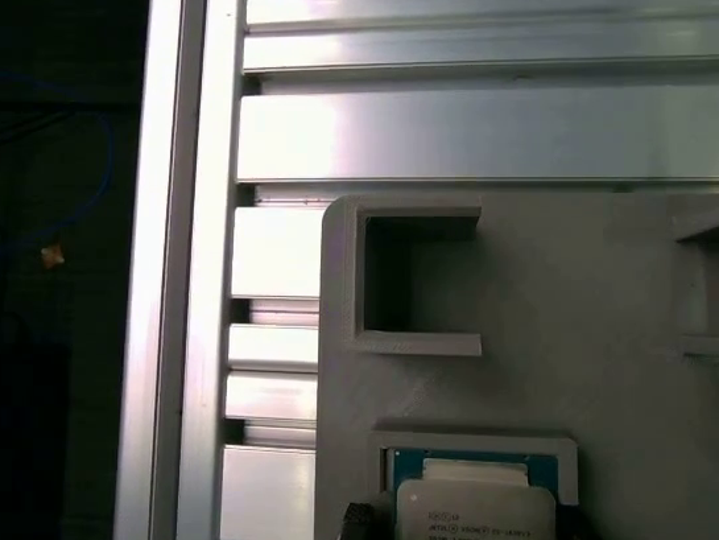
- real distance the point at <45, 276> to the table slats at <504, 127>: 1.170 m
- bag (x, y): Not in the image
